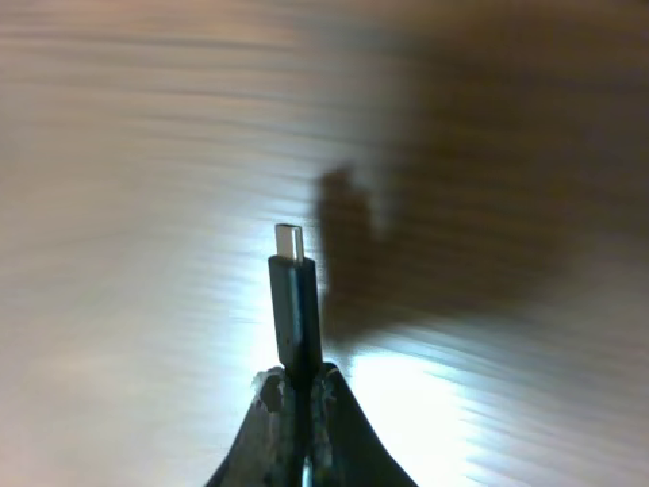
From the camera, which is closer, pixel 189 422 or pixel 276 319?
pixel 276 319

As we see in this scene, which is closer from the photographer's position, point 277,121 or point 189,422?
point 277,121

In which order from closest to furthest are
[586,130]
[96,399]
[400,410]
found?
[586,130]
[400,410]
[96,399]

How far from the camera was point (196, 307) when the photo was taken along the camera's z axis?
11.1 centimetres

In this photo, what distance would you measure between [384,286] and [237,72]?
55mm

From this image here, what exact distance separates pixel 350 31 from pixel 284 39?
1.3 centimetres

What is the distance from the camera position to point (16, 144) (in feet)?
0.349

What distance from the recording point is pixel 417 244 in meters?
0.093

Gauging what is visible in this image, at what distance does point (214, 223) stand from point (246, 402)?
50mm

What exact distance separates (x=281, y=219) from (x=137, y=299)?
48 millimetres

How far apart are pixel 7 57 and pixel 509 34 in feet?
0.363

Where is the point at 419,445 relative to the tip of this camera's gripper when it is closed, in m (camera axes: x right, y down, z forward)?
(0.031, 0.015, 0.015)

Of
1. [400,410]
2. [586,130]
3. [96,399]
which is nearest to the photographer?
[586,130]

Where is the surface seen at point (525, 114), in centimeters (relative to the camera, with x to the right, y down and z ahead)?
(3.6, -2.3, 8.1)

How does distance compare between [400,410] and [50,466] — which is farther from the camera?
[50,466]

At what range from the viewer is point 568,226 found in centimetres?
8.6

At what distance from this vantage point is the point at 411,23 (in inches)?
3.14

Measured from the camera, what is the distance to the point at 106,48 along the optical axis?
93 mm

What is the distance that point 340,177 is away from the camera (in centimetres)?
9.2

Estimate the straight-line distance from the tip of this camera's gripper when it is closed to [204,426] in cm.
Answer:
4.4

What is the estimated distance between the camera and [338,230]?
96 mm

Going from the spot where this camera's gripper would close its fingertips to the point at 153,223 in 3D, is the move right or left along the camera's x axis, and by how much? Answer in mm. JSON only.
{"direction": "left", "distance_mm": 34}

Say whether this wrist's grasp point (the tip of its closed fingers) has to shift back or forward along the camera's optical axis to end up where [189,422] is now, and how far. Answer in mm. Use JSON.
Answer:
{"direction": "forward", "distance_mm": 30}

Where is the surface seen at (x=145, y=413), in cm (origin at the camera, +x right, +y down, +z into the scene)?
(-5.4, 5.1, 12.8)

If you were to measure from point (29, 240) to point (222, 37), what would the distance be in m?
0.080

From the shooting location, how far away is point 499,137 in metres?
0.083

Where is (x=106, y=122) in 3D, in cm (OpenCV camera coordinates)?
(-5.2, -2.9, 9.9)
